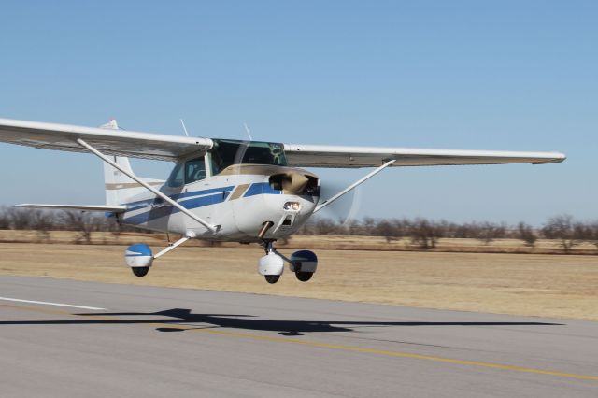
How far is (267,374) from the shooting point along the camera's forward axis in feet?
31.2

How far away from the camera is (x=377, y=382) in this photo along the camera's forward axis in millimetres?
8969

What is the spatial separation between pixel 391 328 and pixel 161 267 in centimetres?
2607

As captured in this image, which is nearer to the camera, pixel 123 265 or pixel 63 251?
pixel 123 265

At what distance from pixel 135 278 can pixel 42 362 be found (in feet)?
65.7

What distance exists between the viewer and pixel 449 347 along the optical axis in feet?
39.7

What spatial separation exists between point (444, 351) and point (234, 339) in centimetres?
335

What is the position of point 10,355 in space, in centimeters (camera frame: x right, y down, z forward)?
(-390, 212, 1091)

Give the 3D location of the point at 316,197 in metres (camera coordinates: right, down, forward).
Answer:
(0.27, -0.02, 12.44)

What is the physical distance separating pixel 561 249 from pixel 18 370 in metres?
67.2

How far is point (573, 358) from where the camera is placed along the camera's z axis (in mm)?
11000

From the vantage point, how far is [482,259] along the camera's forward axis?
52219 mm

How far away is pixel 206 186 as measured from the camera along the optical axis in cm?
1377

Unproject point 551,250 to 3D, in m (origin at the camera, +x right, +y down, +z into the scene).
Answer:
(21.90, 4.49, 69.81)

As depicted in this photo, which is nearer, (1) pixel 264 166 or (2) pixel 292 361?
(2) pixel 292 361

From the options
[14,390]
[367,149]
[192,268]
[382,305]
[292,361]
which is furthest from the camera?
[192,268]

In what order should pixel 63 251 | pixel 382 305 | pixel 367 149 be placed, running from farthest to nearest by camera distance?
pixel 63 251 → pixel 382 305 → pixel 367 149

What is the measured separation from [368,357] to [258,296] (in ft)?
36.4

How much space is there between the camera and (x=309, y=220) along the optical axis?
1289 centimetres

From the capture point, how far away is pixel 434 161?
56.0 ft

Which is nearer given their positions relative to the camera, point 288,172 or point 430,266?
point 288,172

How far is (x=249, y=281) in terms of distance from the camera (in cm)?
2936

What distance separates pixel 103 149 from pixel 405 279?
62.8 feet
